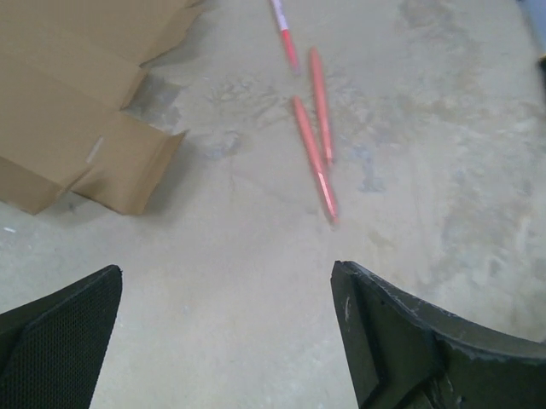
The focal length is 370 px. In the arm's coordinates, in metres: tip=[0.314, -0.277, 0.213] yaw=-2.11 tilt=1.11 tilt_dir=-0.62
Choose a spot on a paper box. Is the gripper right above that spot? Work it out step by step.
Paper box: at (12, 111)
Going straight down, the gripper lands at: (204, 289)
Gap right in the image ~ -0.186 m
Gap up in the image ~ 0.158 m
Image right, in the arm's axes = (cos(yaw), sin(yaw)) = (cos(-2.11), sin(-2.11)) = (-0.513, -0.858)
Image up, in the arm's axes = (-sin(yaw), cos(yaw)) = (0.858, -0.513)
Move = gap right * image right + gap up * image up = -0.186 * (-0.513, -0.858) + 0.158 * (0.858, -0.513) = (0.231, 0.079) m
New position = tip + move = (0.314, -0.277) + (0.231, 0.079) = (0.545, -0.198) m
Length of the move = sqrt(0.231**2 + 0.079**2) = 0.244 m
Lined up (within 0.02 m)? 0.244 >= 0.02, so no
